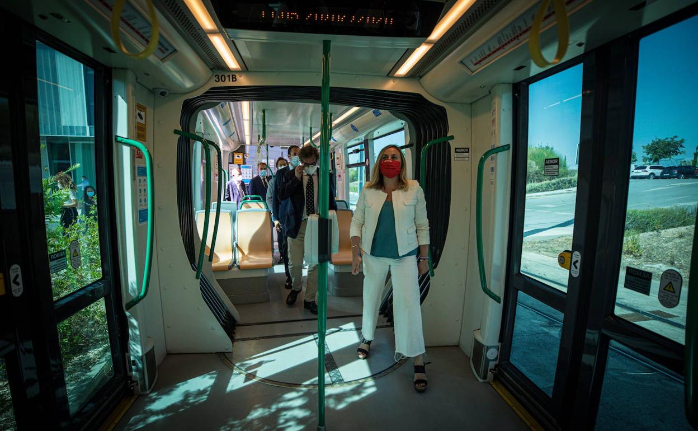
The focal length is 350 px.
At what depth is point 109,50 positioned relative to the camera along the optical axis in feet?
6.52

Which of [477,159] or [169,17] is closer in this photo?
[169,17]

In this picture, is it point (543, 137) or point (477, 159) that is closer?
point (543, 137)

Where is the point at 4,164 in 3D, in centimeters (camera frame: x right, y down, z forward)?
(-153, -23, 157)

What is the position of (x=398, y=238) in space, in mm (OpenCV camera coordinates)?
(367, 168, 2617)

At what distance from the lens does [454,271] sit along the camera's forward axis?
330 centimetres

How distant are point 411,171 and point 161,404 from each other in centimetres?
305

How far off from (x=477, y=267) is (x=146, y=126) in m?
2.94

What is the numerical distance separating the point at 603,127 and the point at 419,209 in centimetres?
124

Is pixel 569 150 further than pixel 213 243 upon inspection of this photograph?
No

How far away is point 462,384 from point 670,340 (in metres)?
1.49

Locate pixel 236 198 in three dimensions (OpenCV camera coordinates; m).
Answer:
(-3.15, -0.46, 9.86)

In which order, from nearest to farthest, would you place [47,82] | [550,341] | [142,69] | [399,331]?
[47,82] → [142,69] → [399,331] → [550,341]

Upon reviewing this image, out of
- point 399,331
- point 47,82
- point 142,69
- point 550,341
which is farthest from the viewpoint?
point 550,341

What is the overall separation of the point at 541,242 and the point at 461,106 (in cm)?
135

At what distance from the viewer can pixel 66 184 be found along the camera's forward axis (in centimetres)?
210

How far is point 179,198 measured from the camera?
3014 millimetres

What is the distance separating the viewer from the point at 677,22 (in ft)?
5.10

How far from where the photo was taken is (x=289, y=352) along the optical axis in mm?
3223

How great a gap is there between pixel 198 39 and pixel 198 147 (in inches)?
171

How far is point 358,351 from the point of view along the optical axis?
317 cm

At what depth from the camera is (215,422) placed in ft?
7.53

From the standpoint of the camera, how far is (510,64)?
2.11 metres
